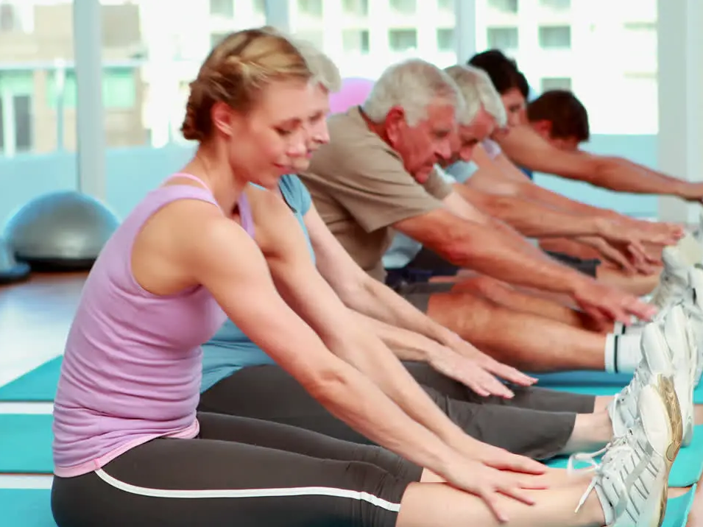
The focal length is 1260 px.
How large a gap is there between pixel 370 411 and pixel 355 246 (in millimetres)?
1543

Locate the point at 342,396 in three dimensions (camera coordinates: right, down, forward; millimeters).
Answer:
(-13, 197, 1865)

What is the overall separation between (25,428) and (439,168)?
1.48 meters

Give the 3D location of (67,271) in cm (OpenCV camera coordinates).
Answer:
(-140, 4, 626)

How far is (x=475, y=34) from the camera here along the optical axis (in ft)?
29.8

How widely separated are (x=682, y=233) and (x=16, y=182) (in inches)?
223

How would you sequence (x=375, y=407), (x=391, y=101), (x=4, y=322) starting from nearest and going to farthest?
1. (x=375, y=407)
2. (x=391, y=101)
3. (x=4, y=322)

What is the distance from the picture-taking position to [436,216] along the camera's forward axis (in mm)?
3315

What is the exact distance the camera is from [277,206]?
7.64ft

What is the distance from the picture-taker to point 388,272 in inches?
159

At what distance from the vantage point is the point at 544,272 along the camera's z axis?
131 inches

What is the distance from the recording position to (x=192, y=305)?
1.94 m

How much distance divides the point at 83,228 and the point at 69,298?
0.62 meters

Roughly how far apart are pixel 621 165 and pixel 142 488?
11.2 ft

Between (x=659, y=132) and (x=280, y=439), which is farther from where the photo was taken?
(x=659, y=132)

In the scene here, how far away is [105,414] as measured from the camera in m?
1.99

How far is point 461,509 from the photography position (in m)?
1.91

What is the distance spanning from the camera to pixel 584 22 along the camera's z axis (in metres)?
9.45

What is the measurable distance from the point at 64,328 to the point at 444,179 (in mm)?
1754

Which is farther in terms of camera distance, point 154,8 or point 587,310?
point 154,8

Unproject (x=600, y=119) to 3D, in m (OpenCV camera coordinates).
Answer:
(1.85, -1.07, 9.34)

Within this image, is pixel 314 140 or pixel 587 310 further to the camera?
pixel 587 310

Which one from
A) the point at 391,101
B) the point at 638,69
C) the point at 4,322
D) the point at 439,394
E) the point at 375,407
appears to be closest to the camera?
the point at 375,407
